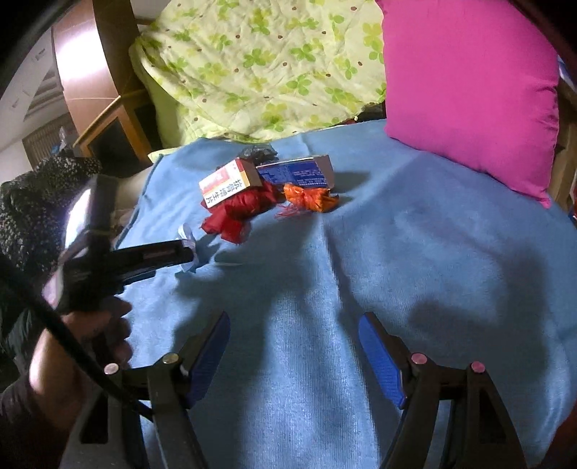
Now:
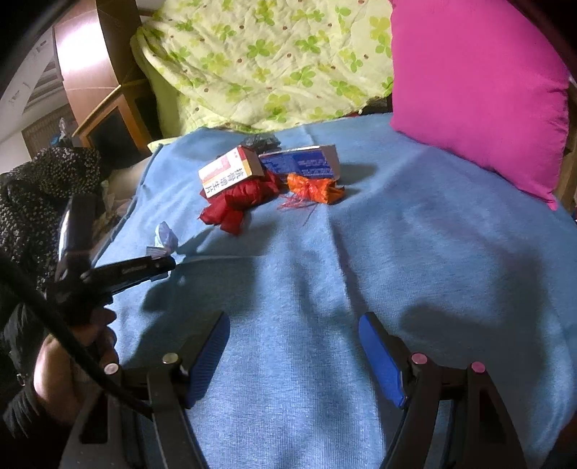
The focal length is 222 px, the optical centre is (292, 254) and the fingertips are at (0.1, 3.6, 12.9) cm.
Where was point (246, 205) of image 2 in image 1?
[245, 214]
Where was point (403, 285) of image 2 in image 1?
[394, 287]
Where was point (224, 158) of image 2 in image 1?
[223, 170]
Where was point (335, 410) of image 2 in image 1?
[329, 405]
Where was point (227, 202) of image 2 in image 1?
[226, 212]
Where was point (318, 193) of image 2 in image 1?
[313, 202]
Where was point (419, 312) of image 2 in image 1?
[413, 312]
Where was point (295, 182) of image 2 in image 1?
[291, 191]
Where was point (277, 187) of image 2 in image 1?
[274, 197]
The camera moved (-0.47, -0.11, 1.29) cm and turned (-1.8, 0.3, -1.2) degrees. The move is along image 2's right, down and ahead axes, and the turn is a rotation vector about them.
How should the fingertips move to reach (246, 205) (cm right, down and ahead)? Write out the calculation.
Match in image 1: (245, 214)
Lens distortion: small
Without the rotation = (245, 214) rotated by (1.8, -0.3, 1.2) degrees = (244, 206)
Parallax in x = 244 - 246 = -2 px, too small to triangulate
Depth ≈ 29.0 cm
Right of the camera ≈ -6.3 cm
Down from the camera ≈ -6.6 cm
From the fingertips = (right, down, depth) - fingertips = (-6.3, -6.6, 29.0) - (0.1, 3.6, 12.9) = (-6.4, -10.2, 16.1) cm
Between the fingers? no
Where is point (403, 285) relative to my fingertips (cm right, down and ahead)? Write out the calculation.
Match in image 1: (394, 287)
Lens distortion: too large to triangulate
Depth ≈ 16.0 cm
Right of the camera ≈ 8.9 cm
Down from the camera ≈ 2.5 cm
From the fingertips = (right, down, depth) - fingertips = (8.9, 2.5, 16.0) - (0.1, 3.6, 12.9) = (8.8, -1.1, 3.1) cm
Between the fingers? no
